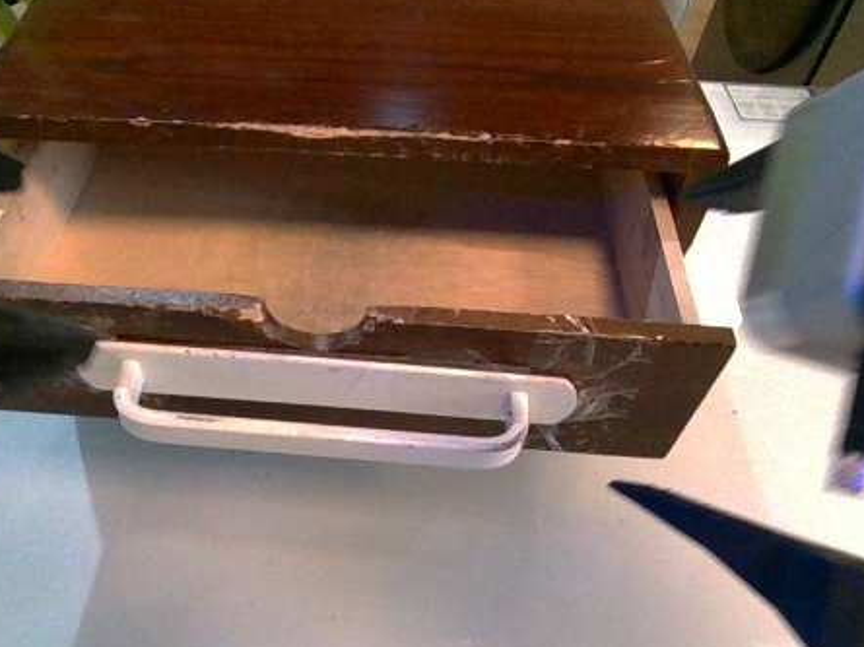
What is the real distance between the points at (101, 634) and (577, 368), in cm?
29.8
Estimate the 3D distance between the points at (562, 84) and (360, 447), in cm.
21.6
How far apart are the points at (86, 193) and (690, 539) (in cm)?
36.7
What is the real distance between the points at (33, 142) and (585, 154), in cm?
27.0
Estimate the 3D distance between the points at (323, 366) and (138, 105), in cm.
15.2
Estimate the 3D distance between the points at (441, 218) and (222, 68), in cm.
14.1
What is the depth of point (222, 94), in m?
0.360
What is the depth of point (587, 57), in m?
0.398
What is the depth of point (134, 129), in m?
0.358
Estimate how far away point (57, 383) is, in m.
0.342
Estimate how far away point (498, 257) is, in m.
0.426
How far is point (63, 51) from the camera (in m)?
0.395
